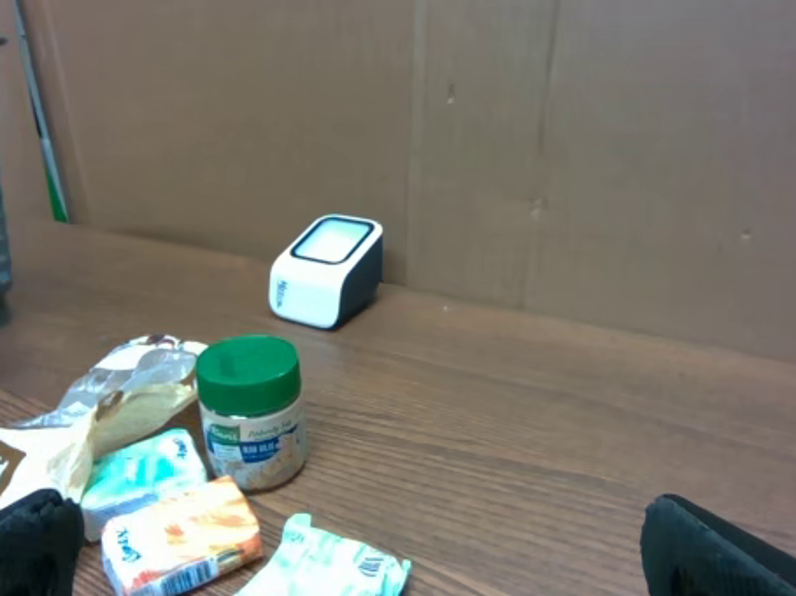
Q1. The jar: how far in front of the fingers, along the direction the hand points?
A1. around 0.218 m

Q2. Which way is the jar from the fingertips, left or right, and how far?
A2. left: 0.074 m

